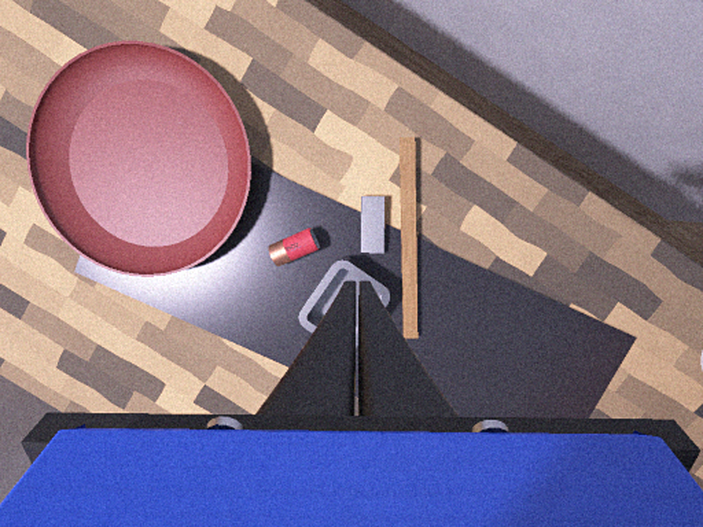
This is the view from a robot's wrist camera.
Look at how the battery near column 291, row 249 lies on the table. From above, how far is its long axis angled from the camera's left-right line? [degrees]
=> ~23 degrees
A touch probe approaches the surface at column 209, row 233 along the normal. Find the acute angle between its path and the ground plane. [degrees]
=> ~63 degrees
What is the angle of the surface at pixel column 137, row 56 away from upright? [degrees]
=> ~54 degrees
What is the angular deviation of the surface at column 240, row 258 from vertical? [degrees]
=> ~90 degrees
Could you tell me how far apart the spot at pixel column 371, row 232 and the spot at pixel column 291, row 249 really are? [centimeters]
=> ~8.8 centimeters
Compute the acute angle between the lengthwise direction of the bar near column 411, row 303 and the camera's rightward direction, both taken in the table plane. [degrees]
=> ~88 degrees
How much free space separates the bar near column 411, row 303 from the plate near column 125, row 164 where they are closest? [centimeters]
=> ~15.6 centimeters
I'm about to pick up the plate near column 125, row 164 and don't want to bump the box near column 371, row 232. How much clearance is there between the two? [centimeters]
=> ~11.8 centimeters
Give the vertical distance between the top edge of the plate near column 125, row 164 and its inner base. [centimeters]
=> ~2.1 centimeters
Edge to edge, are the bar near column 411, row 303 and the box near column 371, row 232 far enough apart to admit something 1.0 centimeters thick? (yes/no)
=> yes
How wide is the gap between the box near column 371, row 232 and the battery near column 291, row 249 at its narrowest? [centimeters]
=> ~4.5 centimeters
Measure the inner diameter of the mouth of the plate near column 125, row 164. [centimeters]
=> ~23.7 centimeters
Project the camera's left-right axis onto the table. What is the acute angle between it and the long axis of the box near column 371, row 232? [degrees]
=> ~89 degrees
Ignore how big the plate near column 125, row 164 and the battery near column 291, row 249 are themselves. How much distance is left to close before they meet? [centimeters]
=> ~4.1 centimeters
